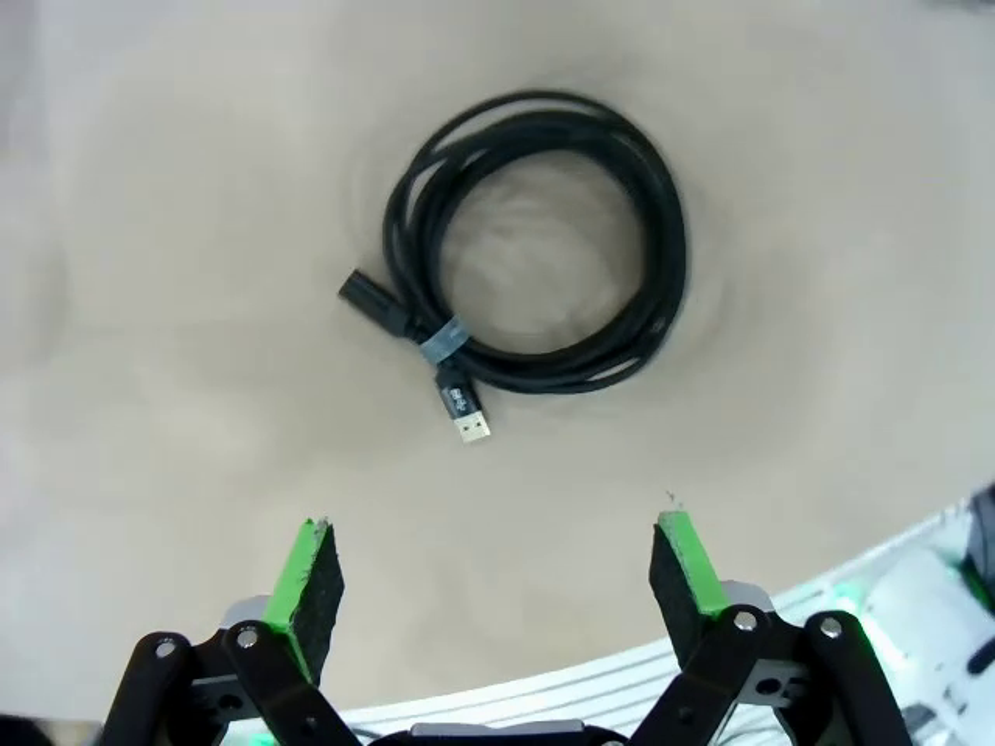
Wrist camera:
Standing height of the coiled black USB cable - 2.0 cm
